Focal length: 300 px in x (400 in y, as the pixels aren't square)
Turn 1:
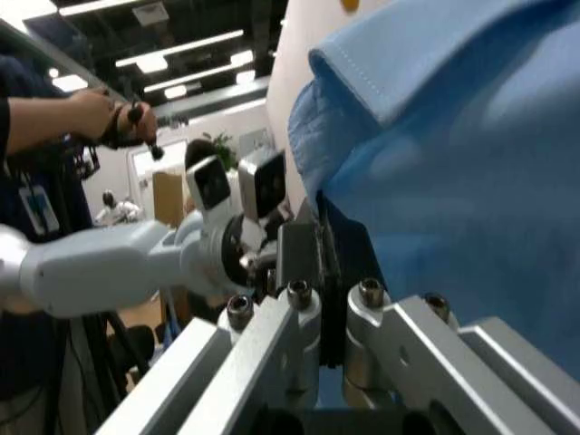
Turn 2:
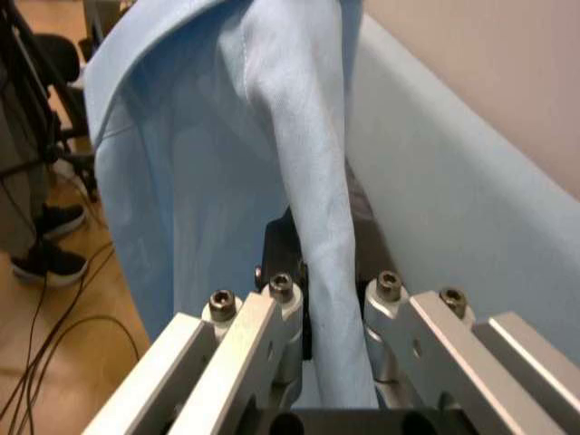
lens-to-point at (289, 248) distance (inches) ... 4.5
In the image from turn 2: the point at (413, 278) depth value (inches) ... 35.0
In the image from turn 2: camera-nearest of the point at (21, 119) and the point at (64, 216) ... point at (21, 119)
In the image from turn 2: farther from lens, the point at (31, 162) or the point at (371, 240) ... point at (31, 162)
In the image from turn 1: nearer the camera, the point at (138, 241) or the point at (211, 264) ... point at (211, 264)
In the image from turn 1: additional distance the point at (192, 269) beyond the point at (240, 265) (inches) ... 2.0
